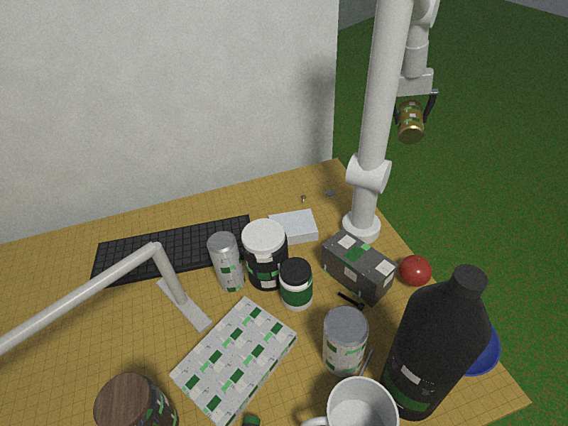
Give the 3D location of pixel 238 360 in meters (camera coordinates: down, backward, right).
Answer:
(0.244, -0.558, -0.075)

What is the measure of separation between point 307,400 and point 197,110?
671 mm

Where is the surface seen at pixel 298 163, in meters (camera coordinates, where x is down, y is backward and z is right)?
(-0.152, -1.039, 0.045)

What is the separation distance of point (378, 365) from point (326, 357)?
98 mm

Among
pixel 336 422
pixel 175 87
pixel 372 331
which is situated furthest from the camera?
pixel 175 87

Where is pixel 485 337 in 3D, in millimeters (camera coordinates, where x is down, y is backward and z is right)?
(128, -347, 208)

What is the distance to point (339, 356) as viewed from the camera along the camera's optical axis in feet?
1.639

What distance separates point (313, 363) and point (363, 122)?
423mm

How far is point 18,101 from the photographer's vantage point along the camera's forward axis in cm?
69.4

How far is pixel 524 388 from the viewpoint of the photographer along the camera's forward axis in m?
1.243

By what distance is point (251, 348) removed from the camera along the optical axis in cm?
57.1

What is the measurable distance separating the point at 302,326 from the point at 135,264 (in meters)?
0.313

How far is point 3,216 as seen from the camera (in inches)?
33.34

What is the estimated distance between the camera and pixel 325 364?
1.841ft

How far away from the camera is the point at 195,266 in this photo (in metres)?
0.725

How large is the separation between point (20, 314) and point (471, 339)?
80.0 centimetres

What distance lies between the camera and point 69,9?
0.624 meters

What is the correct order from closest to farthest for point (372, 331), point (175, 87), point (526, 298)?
1. point (372, 331)
2. point (175, 87)
3. point (526, 298)

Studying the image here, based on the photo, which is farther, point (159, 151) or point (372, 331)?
point (159, 151)

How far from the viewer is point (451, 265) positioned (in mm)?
1647

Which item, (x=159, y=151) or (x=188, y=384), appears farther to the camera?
(x=159, y=151)

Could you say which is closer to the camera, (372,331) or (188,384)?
(188,384)

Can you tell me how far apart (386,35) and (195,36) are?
0.432 m
